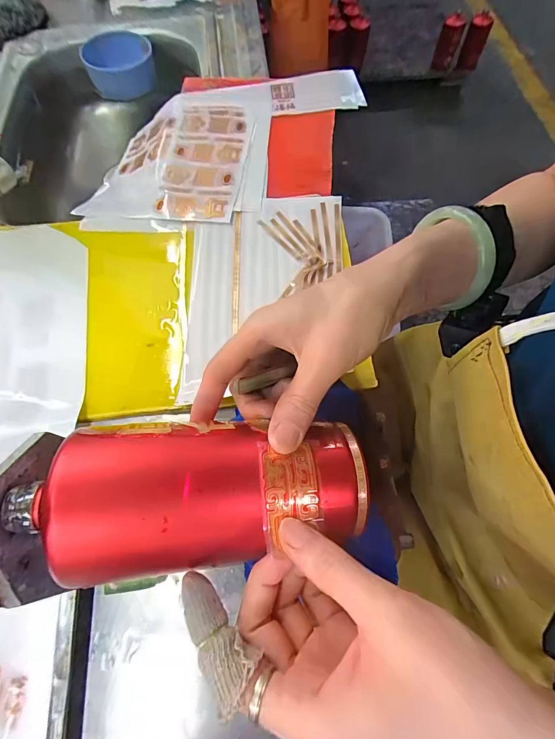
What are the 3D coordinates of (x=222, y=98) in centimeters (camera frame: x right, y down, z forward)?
(-7.8, -38.4, 50.4)

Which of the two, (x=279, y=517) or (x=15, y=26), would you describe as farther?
(x=15, y=26)

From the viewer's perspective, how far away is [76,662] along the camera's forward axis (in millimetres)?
256

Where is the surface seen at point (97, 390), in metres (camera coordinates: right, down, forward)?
(-0.172, 0.020, 0.342)

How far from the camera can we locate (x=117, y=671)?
0.866 ft

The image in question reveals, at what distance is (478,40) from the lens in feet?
5.697

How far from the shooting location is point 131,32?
1.990ft

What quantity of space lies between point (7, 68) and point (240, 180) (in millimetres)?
501

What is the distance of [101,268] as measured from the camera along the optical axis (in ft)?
1.298

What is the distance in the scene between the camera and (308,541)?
174 millimetres

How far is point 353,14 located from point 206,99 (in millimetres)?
1625

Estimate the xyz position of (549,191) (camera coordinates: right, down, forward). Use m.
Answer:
(0.212, -0.139, 0.277)

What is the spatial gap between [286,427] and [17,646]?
0.272 m

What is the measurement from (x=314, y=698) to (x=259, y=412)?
0.138 m

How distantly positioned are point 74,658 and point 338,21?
2.116 m

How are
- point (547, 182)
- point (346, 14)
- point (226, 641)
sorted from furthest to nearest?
point (346, 14) → point (547, 182) → point (226, 641)

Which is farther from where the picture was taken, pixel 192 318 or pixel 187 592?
pixel 192 318

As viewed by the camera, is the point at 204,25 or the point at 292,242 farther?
the point at 204,25

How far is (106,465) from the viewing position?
0.619 ft

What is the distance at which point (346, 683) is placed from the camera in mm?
143

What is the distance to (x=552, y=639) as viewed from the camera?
21.6 cm

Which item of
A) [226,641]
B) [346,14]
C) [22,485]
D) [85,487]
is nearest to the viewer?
[226,641]

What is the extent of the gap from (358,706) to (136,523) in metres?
0.125
